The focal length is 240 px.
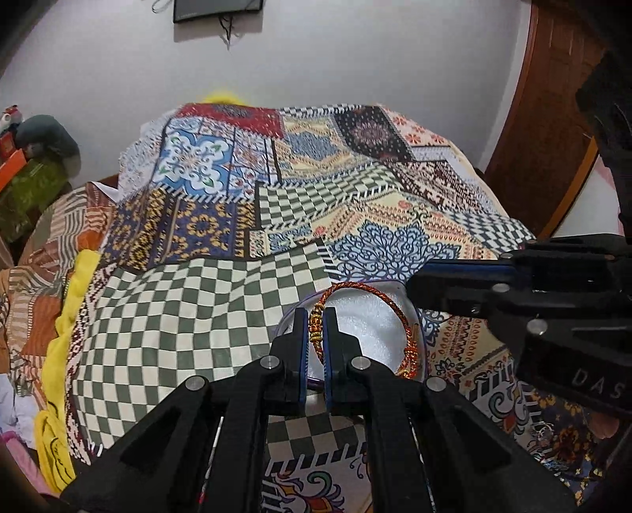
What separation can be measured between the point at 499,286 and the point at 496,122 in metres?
2.25

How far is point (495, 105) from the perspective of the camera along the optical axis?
1262mm

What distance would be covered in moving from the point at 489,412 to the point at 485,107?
2.09 meters

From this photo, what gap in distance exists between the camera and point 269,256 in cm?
24.8

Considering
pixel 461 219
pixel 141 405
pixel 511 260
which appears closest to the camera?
pixel 511 260

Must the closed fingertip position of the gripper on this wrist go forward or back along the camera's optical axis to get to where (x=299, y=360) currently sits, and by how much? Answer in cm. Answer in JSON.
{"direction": "back", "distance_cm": 4.9}

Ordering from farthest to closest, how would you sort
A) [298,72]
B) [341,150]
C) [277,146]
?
[298,72] > [341,150] > [277,146]

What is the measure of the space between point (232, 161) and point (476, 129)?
1.98m

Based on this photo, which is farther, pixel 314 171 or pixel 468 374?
pixel 314 171

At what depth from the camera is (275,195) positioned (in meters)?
0.35

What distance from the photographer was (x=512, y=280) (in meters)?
0.08

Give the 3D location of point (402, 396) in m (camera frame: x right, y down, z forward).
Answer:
(0.026, 0.043, 0.061)

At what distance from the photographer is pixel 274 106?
1063 mm

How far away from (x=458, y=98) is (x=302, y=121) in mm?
1417

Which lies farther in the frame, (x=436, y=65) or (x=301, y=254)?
(x=436, y=65)

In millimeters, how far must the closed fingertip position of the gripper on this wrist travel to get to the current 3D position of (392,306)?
54

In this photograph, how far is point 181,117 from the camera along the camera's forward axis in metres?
0.36

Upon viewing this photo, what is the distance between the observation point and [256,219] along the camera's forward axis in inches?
12.08

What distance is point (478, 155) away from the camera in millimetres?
1665

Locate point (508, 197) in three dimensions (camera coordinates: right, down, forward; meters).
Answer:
(1.549, -0.460, 1.472)

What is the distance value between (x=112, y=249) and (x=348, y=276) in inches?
12.26

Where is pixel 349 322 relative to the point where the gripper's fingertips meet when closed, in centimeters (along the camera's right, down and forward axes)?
(2.2, 1.0, 2.5)

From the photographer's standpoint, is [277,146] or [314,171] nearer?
[314,171]

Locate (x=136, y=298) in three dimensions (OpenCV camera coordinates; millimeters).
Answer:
(-161, 39, 170)

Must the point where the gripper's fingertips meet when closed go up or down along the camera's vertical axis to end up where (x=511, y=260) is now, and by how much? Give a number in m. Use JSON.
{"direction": "up", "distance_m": 0.032}

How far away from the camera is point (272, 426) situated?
131 millimetres

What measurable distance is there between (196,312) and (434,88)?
168.8 cm
